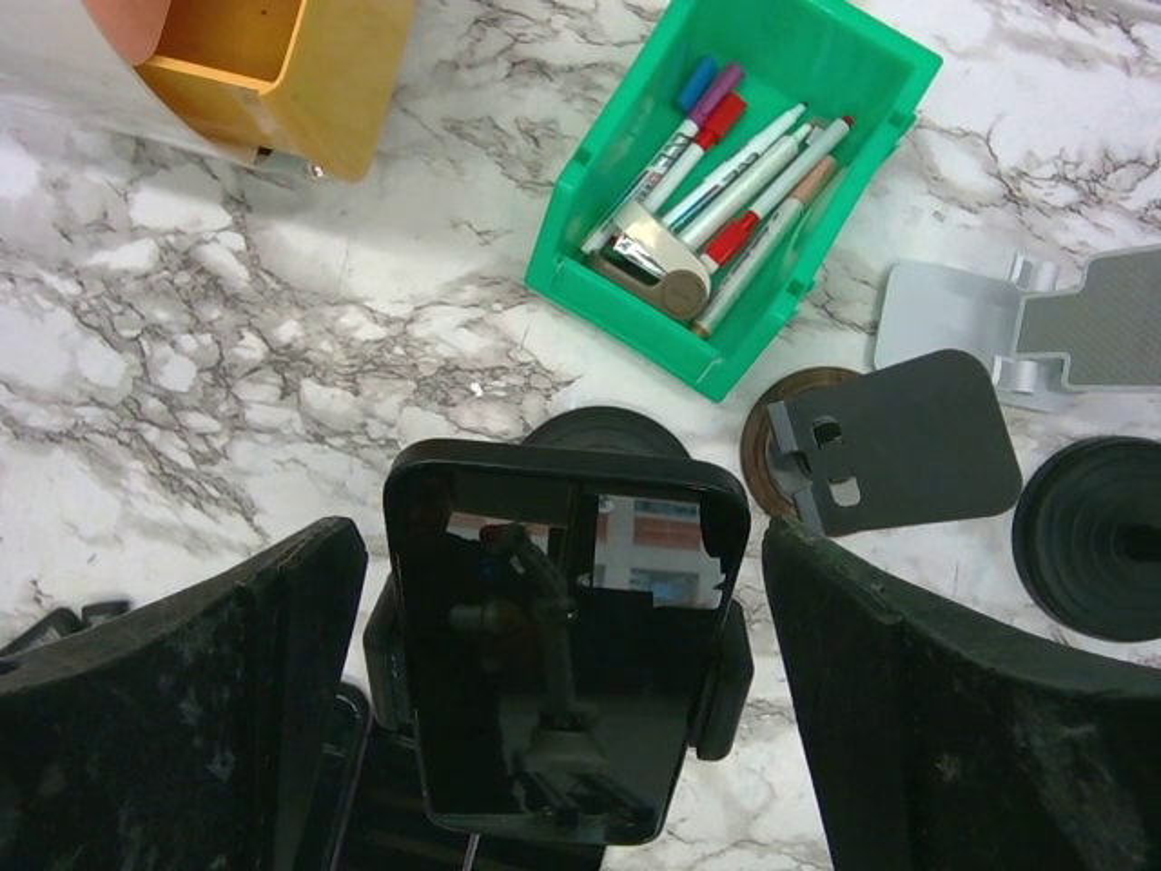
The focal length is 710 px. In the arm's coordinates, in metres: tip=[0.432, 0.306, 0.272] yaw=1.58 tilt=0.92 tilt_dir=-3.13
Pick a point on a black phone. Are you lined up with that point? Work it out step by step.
Black phone: pixel (557, 594)
Spot straight below the gripper: (558, 533)
Error right in the image ≈ 0.000 m
Error up in the image ≈ -0.013 m
Image right, in the arm's axes = (cos(yaw), sin(yaw)) = (cos(1.58), sin(1.58)) = (-0.009, 1.000)
Image up, in the arm's axes = (-sin(yaw), cos(yaw)) = (-1.000, -0.009)
Move = error right × image right + error up × image up = 0.000 × (-0.009, 1.000) + (-0.013) × (-1.000, -0.009) = (0.013, 0.000) m
Target = tip + move = (0.432, 0.306) + (0.013, 0.000) = (0.445, 0.306) m
Length of the move = √(0.013² + 0.000²) = 0.013 m
Lined up (within 0.02 m)? 0.013 < 0.02, so yes
